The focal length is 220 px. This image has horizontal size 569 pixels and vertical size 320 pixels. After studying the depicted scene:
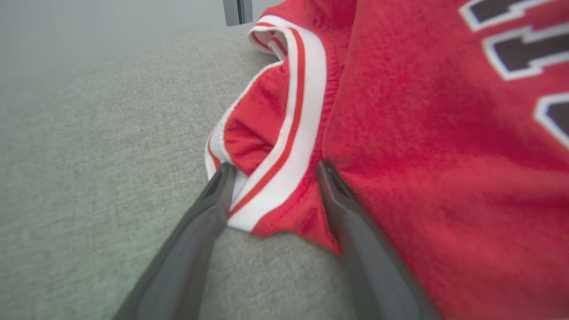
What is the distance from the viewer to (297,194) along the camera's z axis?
92mm

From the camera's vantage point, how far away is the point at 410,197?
0.225ft

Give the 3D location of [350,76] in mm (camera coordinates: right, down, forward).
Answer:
(27, -31, 87)

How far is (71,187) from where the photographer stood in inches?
3.67

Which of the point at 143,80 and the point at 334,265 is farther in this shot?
the point at 143,80

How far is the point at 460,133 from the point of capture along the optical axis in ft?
0.215

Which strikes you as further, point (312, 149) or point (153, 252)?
point (312, 149)

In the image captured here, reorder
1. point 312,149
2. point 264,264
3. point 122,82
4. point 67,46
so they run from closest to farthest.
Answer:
point 264,264, point 312,149, point 122,82, point 67,46

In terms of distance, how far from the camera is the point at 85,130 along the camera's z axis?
11.5 centimetres

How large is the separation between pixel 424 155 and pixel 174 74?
15.5 centimetres

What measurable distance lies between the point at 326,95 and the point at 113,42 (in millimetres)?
496

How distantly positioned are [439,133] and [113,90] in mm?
178

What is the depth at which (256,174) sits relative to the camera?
0.096 metres

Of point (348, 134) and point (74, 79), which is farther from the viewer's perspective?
point (74, 79)

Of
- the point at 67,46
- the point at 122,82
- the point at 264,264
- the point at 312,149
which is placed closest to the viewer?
the point at 264,264

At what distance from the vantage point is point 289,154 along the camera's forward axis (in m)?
0.100

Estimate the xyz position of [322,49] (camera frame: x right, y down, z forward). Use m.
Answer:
(0.021, -0.055, 0.114)

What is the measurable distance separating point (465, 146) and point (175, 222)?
10.4 cm

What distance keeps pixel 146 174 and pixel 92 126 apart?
2.09 inches

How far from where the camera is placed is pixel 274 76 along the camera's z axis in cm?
10.9

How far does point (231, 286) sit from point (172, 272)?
0.079 ft

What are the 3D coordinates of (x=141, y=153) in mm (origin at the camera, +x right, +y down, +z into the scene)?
(-69, -1, 105)

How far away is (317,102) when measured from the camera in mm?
105
